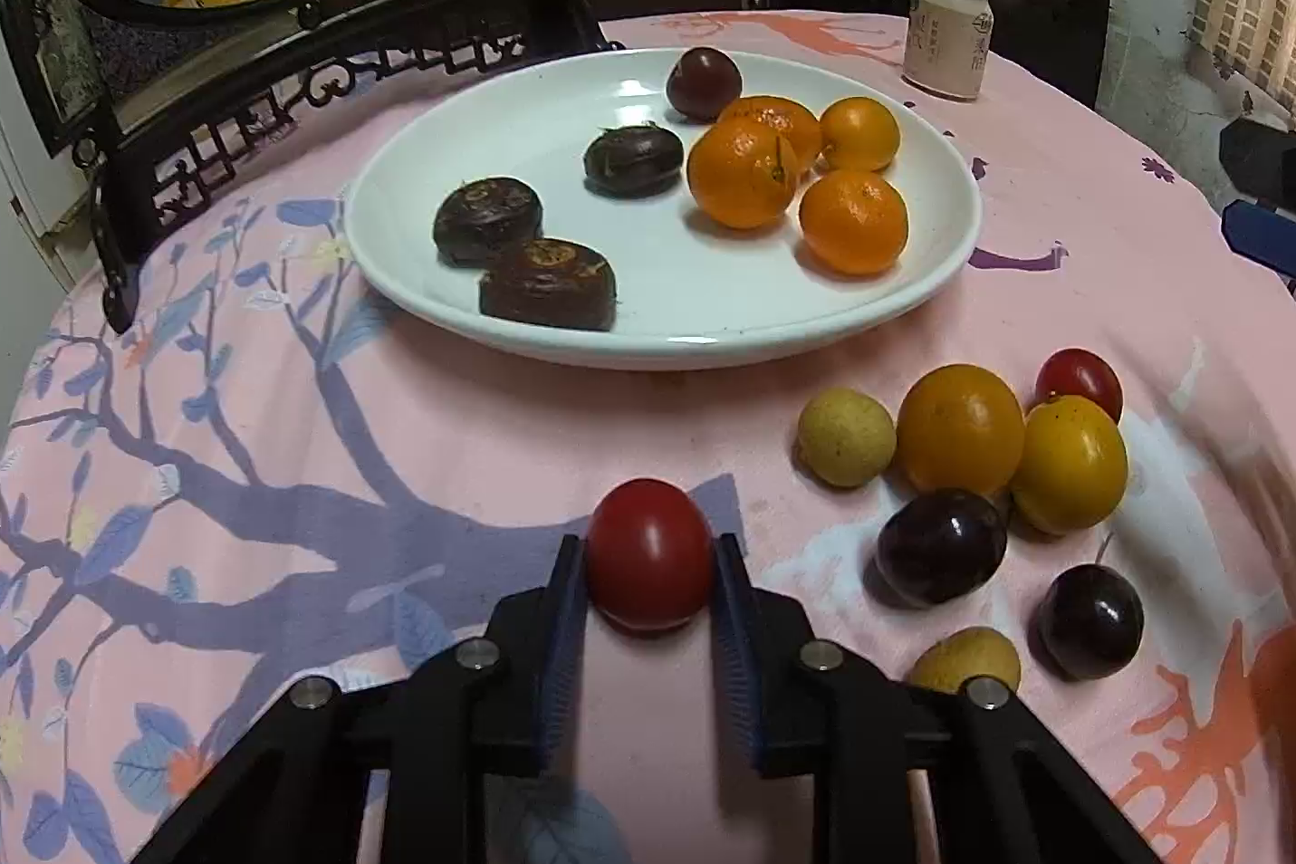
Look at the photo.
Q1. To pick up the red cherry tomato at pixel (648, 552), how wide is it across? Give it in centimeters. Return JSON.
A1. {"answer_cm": 2.7}

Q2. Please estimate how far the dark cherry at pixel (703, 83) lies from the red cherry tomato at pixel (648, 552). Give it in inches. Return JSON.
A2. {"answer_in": 9.5}

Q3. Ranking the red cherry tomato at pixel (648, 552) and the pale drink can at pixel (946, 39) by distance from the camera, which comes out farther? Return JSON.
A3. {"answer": "pale drink can"}

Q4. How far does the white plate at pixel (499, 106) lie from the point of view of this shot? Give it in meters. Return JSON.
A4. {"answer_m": 0.262}

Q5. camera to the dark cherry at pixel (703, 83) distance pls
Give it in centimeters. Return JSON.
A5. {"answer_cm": 24.8}

